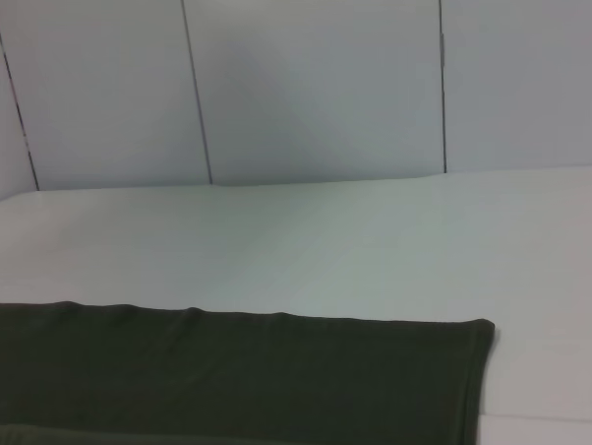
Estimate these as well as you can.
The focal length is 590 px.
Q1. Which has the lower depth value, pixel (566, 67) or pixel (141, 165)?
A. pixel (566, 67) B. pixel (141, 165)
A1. A

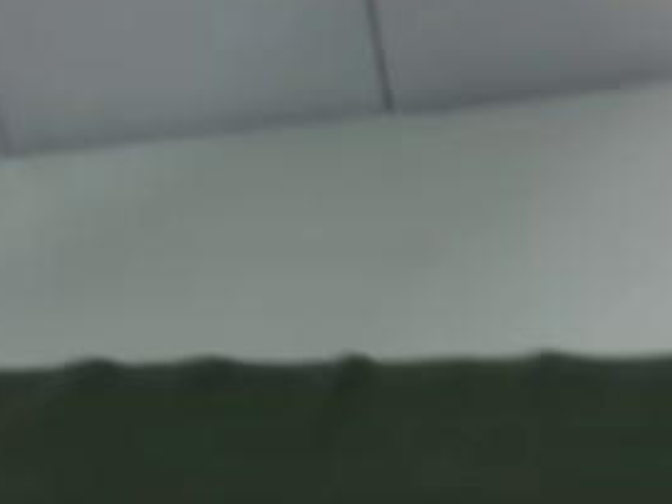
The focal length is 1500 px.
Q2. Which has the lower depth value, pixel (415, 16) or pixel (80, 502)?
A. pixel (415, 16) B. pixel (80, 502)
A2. B

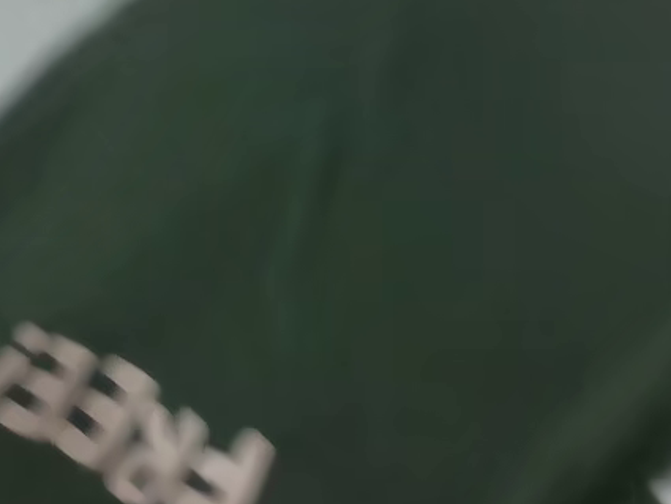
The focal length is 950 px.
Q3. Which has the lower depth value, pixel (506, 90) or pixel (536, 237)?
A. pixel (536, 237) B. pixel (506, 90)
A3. A

